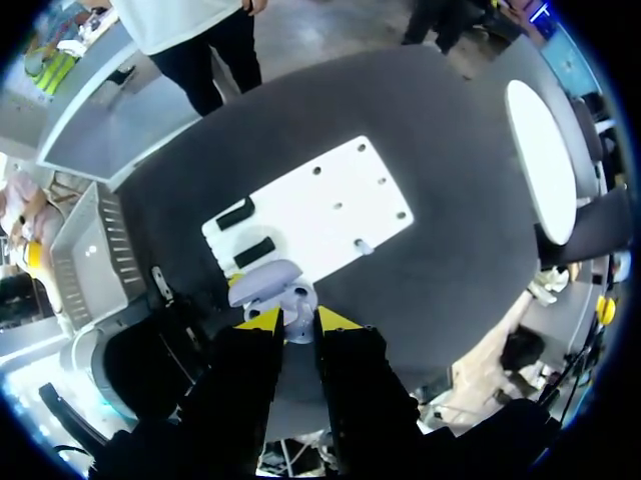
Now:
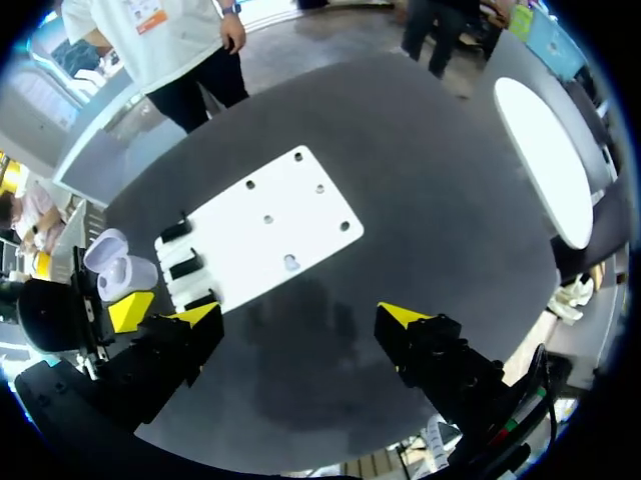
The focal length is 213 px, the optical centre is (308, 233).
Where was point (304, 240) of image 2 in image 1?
[370, 226]
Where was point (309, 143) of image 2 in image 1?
[368, 134]
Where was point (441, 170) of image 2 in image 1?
[467, 171]
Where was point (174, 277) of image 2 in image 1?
[241, 265]
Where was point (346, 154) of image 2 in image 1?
[398, 149]
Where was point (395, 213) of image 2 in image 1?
[434, 205]
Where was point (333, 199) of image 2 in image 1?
[391, 191]
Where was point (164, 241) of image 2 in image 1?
[222, 227]
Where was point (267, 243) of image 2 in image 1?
[338, 228]
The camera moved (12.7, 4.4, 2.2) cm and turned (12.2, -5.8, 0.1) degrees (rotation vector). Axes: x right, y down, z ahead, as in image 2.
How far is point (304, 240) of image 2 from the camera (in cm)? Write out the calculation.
In image 1: (370, 226)
Lens distortion: small
With the camera's turn undone = (370, 226) rotated by (-12.2, 5.8, -0.1) degrees = (396, 272)
Disparity in x = 396 - 304 = 92 px
Pixels from centre = 396 - 308 = 88 px
Depth = (focal length * move right - pixels from centre * move ahead) / disparity = (213 * 12.7 - 88 * 2.2) / 92 = (2705.1 - 193.6) / 92 = 2511.5 / 92 = 27.3 cm
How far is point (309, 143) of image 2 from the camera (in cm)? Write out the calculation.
In image 1: (368, 134)
Lens distortion: too large to triangulate
Estimated depth ≈ 30.7 cm
